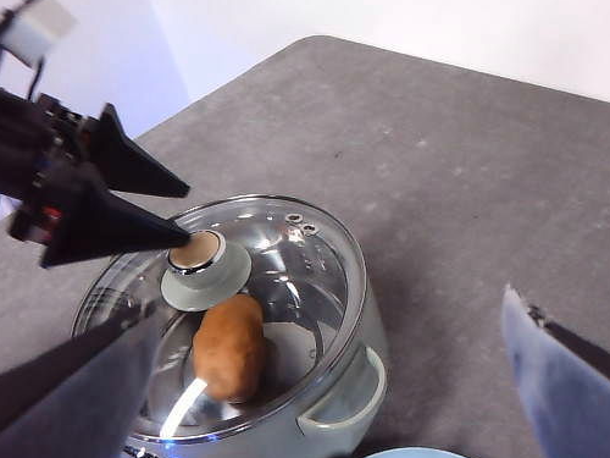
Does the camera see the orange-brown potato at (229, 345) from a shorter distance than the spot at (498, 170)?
Yes
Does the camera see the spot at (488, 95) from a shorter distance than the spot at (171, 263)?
No
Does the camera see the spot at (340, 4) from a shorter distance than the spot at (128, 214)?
No
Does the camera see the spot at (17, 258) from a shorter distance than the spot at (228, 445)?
No
